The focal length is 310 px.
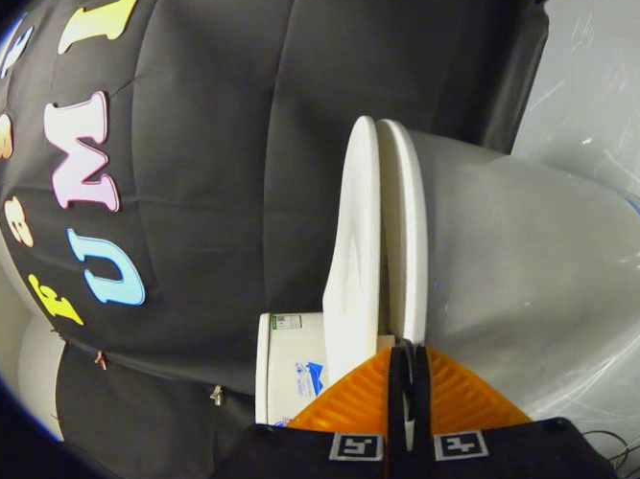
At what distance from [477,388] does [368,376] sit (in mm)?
43

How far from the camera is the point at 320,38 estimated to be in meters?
0.53

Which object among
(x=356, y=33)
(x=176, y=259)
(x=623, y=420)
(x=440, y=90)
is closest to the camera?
(x=623, y=420)

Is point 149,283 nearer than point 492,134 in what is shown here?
No

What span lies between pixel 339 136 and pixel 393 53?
24.6cm

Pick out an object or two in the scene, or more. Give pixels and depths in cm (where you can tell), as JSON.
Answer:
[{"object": "toilet lid", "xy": [356, 247]}, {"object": "toilet bowl", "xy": [556, 266]}, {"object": "black cloth wall", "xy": [287, 103], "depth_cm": 62.2}]

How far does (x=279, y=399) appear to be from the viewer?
0.43m

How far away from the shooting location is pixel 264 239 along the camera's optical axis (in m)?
0.83

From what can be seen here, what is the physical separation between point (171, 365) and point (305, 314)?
1087 millimetres

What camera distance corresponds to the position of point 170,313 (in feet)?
3.32

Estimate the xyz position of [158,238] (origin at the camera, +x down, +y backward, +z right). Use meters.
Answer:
(0.003, -0.833, -0.477)

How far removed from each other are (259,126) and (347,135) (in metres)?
0.20

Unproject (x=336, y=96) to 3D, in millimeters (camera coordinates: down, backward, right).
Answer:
(-348, -609, 18)

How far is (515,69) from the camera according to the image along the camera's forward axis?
1.718 feet

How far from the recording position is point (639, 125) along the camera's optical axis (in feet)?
0.85

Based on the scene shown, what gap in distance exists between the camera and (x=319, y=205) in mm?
768

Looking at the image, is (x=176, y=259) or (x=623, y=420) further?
(x=176, y=259)

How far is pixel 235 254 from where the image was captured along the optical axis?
858 mm
